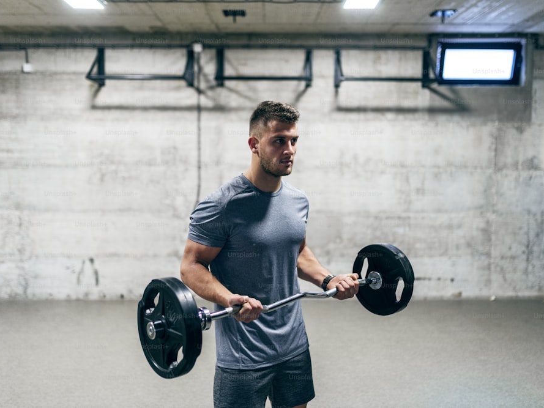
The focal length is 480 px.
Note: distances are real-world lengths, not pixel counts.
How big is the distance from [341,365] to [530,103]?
333cm

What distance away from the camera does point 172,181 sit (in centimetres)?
479

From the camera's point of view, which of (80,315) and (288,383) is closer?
(288,383)

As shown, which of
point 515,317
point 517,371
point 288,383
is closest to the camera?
point 288,383

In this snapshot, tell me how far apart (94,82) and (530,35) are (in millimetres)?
4280

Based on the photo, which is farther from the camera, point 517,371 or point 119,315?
point 119,315

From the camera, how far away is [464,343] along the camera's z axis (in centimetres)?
364

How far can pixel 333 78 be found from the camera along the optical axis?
15.4ft

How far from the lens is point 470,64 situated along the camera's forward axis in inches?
174

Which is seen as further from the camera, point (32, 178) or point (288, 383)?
point (32, 178)

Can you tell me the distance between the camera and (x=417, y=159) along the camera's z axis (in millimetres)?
4785

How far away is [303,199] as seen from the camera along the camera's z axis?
5.74 ft

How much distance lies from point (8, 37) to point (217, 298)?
442 cm

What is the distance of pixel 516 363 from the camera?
3258mm

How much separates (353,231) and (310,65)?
5.53 ft

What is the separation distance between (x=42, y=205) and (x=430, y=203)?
12.7ft

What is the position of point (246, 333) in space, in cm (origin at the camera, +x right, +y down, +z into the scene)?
(-8, 42, 155)

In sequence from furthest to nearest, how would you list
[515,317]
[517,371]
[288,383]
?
1. [515,317]
2. [517,371]
3. [288,383]

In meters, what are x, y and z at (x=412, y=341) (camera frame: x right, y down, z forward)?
(1.08, 1.05, 3.68)

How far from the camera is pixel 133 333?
3858 millimetres

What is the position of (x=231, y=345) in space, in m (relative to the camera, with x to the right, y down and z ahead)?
(-0.13, 0.46, 1.55)

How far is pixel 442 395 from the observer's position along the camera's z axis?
9.22ft

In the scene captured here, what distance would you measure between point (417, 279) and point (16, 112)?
432cm
